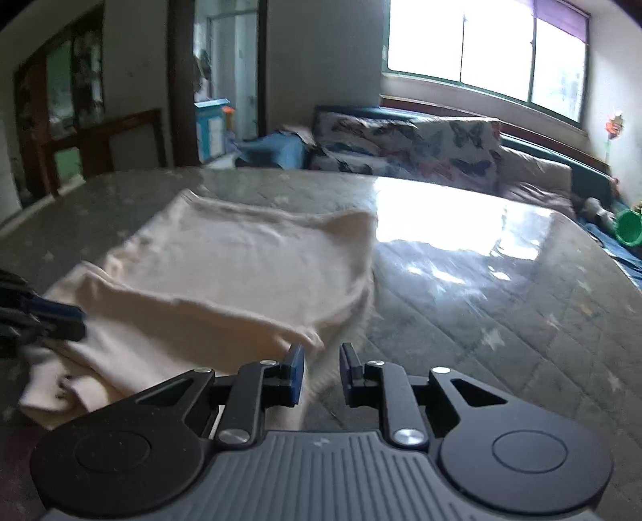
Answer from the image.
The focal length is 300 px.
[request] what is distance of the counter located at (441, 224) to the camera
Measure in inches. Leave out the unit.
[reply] 14.8
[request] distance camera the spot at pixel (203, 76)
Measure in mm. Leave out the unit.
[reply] 2915
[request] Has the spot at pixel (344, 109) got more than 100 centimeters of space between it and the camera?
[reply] Yep
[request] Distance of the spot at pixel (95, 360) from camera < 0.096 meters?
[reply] Nope
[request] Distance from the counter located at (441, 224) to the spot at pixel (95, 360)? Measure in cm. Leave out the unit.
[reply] 40.6
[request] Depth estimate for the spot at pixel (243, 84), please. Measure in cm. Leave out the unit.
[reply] 359.9
